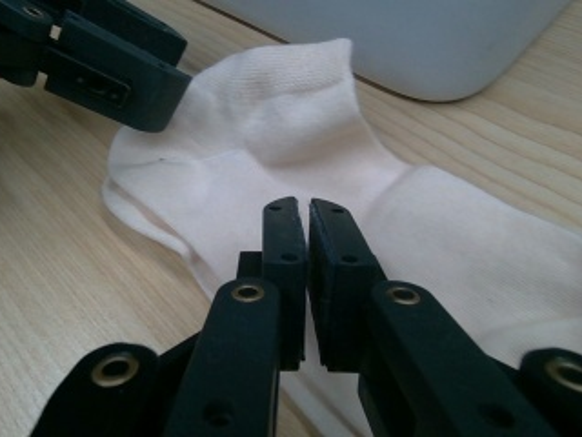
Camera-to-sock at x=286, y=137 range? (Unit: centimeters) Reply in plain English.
The depth is 12.8 cm.
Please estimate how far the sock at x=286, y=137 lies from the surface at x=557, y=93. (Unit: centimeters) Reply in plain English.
Looks like 12.1 cm.
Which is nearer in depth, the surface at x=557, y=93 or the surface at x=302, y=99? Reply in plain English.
It's the surface at x=302, y=99.
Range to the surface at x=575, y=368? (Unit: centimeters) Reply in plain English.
5.6 cm from the camera.
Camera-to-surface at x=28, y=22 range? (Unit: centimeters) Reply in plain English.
Estimated at 9.7 cm.
